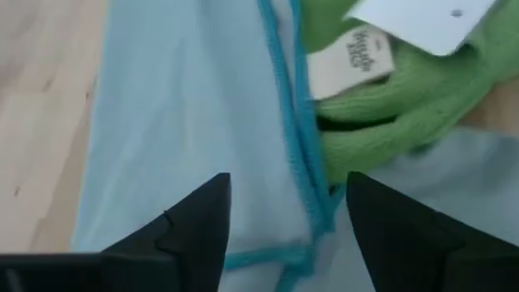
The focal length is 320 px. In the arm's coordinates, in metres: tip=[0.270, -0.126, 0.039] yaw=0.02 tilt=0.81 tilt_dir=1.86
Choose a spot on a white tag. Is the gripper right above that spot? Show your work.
White tag: pixel (426, 2)
Where the gripper would land: (306, 208)
Offset right in the image ≈ 0.058 m
Offset up in the image ≈ 0.074 m
Image right, in the arm's axes = (cos(yaw), sin(yaw)) = (cos(0.02), sin(0.02)) = (1.000, 0.020)
Image up, in the arm's axes = (-sin(yaw), cos(yaw)) = (-0.020, 1.000)
Move = offset right × image right + offset up × image up = 0.058 × (1.000, 0.020) + 0.074 × (-0.020, 1.000) = (0.057, 0.075) m
Goal = tip + move = (0.270, -0.126) + (0.057, 0.075) = (0.327, -0.051) m
Length of the move = √(0.057² + 0.075²) = 0.094 m
Lined up (within 0.02 m)? 0.094 ≥ 0.02, so no
